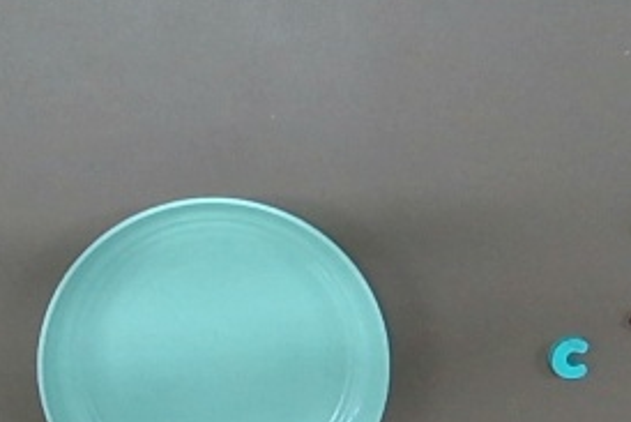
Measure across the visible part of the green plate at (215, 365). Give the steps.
True size ≈ 19.7 cm
Opposite edges: (37, 366), (388, 366)
Size in the image = 388 − 37 = 351 px
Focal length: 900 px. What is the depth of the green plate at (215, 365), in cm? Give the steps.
Distance from the camera = focal length × true size / size in the image = 900 × 19.7 / 351 = 50.5 cm
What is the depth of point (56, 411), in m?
0.506
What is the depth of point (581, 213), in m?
0.515
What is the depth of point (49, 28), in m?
0.487
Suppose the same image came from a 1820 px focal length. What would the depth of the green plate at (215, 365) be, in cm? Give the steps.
Distance from the camera = focal length × true size / size in the image = 1820 × 19.7 / 351 = 102.1 cm
